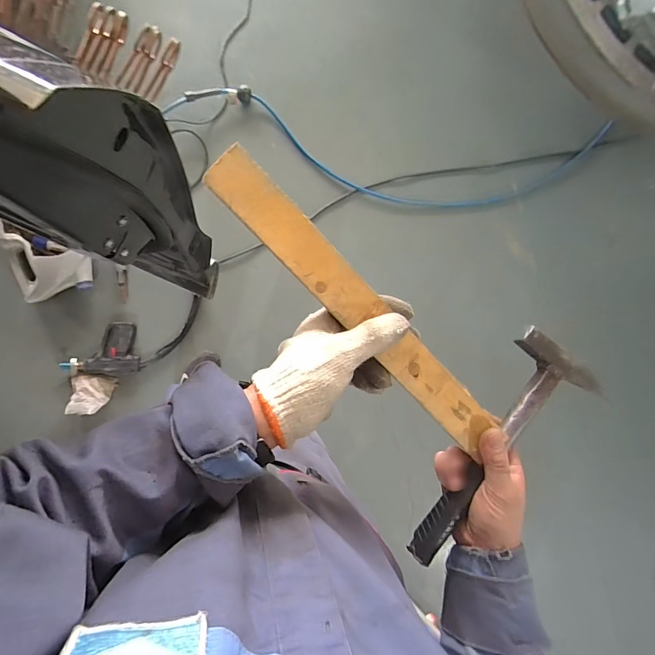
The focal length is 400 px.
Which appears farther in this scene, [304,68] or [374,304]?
[304,68]

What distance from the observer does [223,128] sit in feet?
5.040

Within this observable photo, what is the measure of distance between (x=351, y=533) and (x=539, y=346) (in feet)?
0.883

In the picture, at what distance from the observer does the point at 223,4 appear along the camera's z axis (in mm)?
1474

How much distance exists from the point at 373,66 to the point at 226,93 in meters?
0.586

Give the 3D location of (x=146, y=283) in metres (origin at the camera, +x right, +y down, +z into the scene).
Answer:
(-0.651, -0.159, 1.440)

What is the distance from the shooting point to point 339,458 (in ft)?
5.597

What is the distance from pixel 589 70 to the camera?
1484mm

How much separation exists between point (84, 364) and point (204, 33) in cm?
127.5

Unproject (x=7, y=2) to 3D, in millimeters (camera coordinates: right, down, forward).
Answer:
(-249, -252, 311)

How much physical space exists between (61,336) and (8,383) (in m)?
0.251

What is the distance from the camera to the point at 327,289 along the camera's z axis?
0.330 m

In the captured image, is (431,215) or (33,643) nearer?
(33,643)

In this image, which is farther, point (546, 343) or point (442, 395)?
point (546, 343)

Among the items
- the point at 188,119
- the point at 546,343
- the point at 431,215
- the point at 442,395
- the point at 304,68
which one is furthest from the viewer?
the point at 431,215

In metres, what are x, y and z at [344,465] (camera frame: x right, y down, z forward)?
(0.073, 0.579, 1.677)

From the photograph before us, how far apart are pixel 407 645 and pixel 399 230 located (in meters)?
1.742

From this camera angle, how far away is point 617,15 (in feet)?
4.268

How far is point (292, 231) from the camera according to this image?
31.6cm

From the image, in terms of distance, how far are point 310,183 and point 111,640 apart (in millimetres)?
1612

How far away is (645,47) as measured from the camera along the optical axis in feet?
4.071

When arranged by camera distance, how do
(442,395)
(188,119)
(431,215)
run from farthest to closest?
(431,215), (188,119), (442,395)

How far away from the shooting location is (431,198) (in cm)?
175.6
